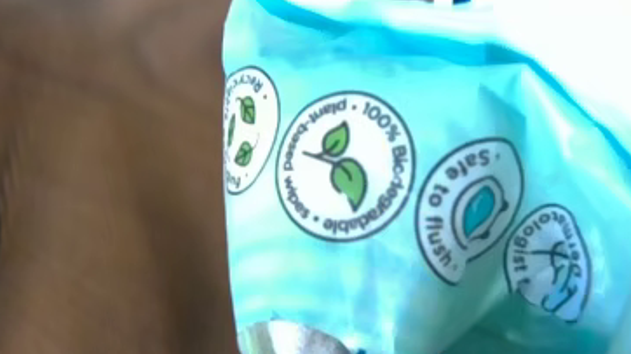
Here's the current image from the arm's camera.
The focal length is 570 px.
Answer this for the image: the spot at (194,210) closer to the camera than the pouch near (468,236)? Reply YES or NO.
NO
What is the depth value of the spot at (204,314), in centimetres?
~29.2 centimetres
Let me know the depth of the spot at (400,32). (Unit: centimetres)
~8.3 centimetres
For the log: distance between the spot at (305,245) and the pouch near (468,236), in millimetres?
~21 millimetres
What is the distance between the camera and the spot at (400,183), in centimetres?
~7.1 centimetres
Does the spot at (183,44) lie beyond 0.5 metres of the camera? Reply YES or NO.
NO
